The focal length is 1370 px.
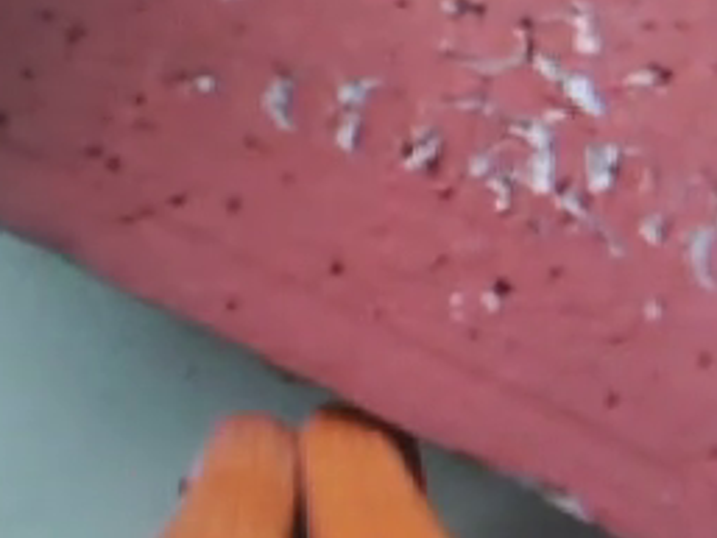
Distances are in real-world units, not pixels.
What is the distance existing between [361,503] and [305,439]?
0.040ft

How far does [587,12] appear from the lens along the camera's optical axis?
0.368 feet

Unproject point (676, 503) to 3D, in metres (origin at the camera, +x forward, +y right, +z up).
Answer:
(0.104, 0.023, -0.017)

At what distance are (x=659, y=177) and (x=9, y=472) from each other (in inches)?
3.81

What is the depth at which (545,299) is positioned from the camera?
10.8 centimetres

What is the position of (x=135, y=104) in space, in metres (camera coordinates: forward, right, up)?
(0.115, -0.019, 0.014)

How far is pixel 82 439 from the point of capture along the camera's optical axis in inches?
6.70

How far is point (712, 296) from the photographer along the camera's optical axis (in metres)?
0.107

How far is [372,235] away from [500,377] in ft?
0.049

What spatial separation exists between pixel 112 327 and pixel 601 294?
8.1 cm

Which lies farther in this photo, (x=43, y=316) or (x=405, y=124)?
(x=43, y=316)

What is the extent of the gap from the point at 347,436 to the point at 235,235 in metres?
0.018

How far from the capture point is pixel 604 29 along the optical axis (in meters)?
0.112

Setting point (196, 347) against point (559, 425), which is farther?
point (196, 347)

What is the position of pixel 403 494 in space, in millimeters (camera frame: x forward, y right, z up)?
(102, 3, -16)

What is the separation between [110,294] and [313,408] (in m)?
0.030

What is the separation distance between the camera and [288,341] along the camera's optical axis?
109mm

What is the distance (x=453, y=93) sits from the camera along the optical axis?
4.42 inches

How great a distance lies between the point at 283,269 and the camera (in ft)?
0.363

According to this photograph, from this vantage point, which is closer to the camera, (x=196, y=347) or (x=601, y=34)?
(x=601, y=34)

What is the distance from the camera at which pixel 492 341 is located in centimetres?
10.8
